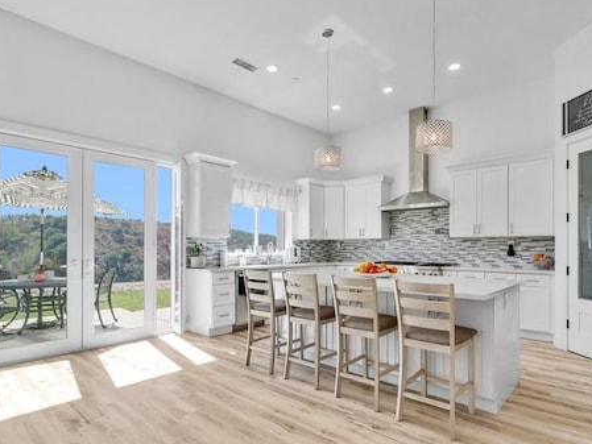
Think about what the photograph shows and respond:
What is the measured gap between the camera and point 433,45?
13.8 ft

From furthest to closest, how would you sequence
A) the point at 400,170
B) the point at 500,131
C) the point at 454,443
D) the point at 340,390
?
the point at 400,170 → the point at 500,131 → the point at 340,390 → the point at 454,443

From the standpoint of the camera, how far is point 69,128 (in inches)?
163

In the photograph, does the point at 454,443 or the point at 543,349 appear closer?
the point at 454,443

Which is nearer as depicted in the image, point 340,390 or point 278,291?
point 340,390

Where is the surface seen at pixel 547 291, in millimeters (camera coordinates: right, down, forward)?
(3080, 857, 4272)

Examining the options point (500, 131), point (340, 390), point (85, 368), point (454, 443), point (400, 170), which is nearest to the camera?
point (454, 443)

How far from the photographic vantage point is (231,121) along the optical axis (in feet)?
19.1

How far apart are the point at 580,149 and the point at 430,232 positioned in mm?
2478

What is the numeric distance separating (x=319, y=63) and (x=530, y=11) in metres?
2.27

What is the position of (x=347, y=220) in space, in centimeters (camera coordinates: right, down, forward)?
(98, -1, 680)

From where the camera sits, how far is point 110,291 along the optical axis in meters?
4.44

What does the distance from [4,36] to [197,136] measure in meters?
2.18

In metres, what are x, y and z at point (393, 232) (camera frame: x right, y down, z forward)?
(1.77, 0.20, 6.51)

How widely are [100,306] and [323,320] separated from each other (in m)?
2.83

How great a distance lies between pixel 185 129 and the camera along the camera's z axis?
5189mm

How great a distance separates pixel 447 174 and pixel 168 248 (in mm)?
4366

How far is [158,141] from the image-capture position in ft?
16.0

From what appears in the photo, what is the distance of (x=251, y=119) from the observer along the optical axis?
6121 millimetres

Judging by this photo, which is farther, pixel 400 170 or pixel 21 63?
pixel 400 170

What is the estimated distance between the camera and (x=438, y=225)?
19.3 ft

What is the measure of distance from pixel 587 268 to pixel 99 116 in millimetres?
5622

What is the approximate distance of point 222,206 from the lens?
17.4 feet
